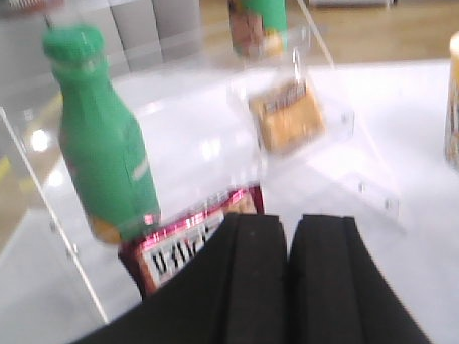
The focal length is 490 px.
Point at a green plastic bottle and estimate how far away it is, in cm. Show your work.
Pixel: (105, 135)
Edge pixels: (61, 26), (137, 242)
Span in pixels = √((137 − 61)² + (242 − 26)²) = 229 px
True span ≈ 19.3 cm
Depth = focal length × true span ÷ span in pixels = 490 × 19.3 ÷ 229 = 41.3 cm
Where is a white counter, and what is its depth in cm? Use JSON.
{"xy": [411, 250], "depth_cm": 57.8}
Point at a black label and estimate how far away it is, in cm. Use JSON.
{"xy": [186, 237], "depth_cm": 44.5}
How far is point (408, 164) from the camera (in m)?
0.71
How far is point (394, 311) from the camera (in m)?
0.08
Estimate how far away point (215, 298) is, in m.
0.08
